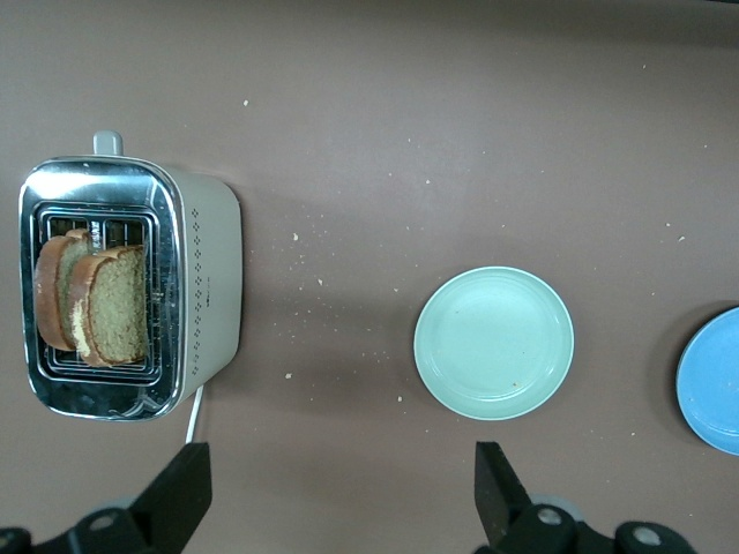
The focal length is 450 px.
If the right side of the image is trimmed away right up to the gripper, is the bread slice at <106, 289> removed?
no

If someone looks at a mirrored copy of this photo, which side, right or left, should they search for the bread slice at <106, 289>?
right

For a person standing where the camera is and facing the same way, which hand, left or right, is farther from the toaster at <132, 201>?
right

